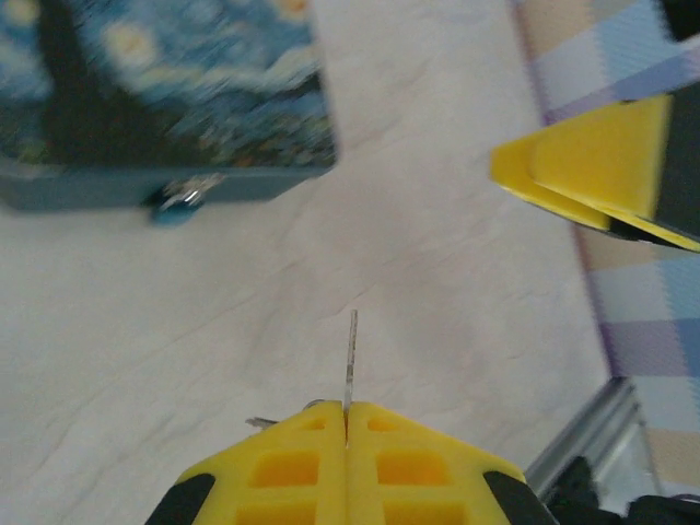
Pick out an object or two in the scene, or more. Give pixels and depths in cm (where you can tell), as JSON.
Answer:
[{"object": "small padlock", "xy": [181, 200], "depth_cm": 23.4}, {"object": "key", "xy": [351, 350]}]

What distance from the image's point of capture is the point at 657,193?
0.121 m

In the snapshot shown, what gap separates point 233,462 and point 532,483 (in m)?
0.498

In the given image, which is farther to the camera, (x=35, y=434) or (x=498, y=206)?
(x=498, y=206)

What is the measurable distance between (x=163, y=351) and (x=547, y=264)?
0.484 m

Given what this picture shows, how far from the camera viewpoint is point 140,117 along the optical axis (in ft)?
0.633

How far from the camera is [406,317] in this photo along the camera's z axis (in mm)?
383

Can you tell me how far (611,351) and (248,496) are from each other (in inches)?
30.66

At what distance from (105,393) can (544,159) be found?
24.1cm

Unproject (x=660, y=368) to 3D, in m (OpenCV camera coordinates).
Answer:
(0.479, 0.158, 0.643)

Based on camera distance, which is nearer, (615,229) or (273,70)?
(615,229)

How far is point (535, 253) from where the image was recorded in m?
0.543

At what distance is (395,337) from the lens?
37.1cm

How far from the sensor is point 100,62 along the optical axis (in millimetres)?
186

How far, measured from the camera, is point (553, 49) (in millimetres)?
653

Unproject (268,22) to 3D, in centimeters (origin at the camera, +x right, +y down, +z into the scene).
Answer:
(-4.3, -13.9, 24.6)

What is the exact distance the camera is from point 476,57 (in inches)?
20.94

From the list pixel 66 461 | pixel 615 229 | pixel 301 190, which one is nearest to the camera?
pixel 615 229
